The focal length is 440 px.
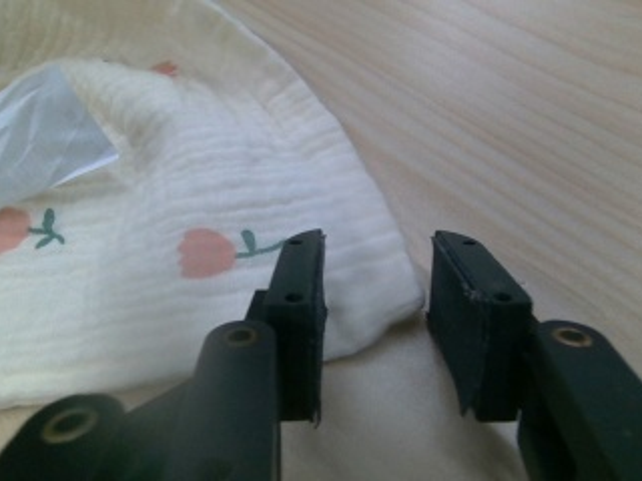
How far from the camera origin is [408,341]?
0.101 meters

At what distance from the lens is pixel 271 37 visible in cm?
18.0

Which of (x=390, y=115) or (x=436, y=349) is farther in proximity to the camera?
(x=390, y=115)

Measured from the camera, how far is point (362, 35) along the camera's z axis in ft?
0.562

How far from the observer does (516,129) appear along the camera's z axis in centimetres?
13.6

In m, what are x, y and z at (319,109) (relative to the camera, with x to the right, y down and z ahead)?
(0.000, -0.043, 0.144)

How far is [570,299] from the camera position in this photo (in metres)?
0.106

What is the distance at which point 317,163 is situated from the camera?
0.412ft

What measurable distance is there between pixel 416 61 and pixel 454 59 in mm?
14

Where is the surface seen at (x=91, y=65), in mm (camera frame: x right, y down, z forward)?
(-91, -70, 176)

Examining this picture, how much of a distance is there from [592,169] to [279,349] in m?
0.109

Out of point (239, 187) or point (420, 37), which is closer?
point (239, 187)

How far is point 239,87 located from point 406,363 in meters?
0.115

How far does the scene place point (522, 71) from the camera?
0.148m

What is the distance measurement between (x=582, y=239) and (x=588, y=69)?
69 mm

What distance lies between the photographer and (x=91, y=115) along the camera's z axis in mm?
159

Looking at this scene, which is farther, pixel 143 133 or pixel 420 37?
pixel 420 37

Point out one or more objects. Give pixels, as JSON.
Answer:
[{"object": "clear plastic strip", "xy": [1, 141]}]
